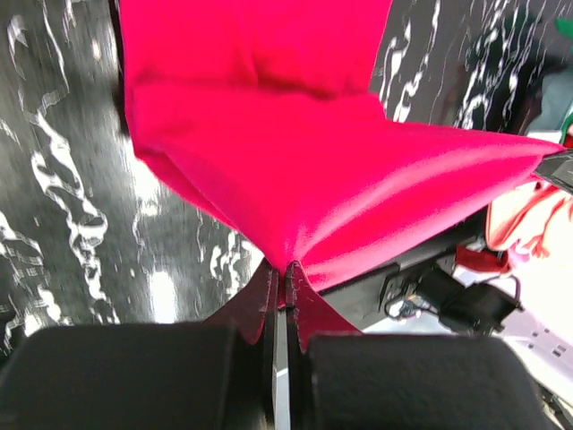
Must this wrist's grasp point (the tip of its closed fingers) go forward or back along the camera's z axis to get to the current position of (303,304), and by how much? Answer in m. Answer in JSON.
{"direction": "back", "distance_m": 0.059}

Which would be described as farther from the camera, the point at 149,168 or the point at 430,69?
the point at 430,69

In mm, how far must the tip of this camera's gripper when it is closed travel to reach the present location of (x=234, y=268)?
225

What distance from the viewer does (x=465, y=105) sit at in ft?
1.46

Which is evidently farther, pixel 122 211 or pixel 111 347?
pixel 122 211

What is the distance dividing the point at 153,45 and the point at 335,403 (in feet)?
0.80

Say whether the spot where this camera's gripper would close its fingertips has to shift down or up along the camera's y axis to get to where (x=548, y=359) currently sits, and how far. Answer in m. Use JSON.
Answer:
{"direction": "down", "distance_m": 0.155}

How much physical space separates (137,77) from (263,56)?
0.09m

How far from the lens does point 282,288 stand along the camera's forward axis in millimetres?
110

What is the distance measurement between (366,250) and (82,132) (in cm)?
19.7

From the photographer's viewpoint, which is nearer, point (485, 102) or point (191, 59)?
point (191, 59)

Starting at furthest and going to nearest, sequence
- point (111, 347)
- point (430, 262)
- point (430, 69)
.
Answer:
point (430, 262), point (430, 69), point (111, 347)

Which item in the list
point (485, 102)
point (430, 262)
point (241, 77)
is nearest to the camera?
point (241, 77)

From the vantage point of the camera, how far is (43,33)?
19.5 centimetres

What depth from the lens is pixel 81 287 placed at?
0.924 feet

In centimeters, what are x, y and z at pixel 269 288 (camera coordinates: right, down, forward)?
(-0.5, 2.0, 10.2)

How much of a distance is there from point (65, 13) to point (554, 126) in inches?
21.63

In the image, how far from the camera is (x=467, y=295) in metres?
0.52

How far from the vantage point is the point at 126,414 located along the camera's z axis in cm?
2.9

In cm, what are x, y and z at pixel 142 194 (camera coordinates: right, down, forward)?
(-11.4, -1.8, 27.2)

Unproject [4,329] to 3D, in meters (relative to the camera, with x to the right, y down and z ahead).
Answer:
(-0.217, 0.085, 0.264)

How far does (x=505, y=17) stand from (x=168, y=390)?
0.52 m

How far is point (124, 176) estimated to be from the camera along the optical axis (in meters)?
0.26

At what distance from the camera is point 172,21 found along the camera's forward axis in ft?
0.72

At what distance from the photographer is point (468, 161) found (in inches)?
8.70

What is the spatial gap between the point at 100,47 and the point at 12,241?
5.69 inches

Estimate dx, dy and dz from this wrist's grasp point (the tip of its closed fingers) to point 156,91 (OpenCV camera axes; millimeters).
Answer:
(-83, -101, 76)
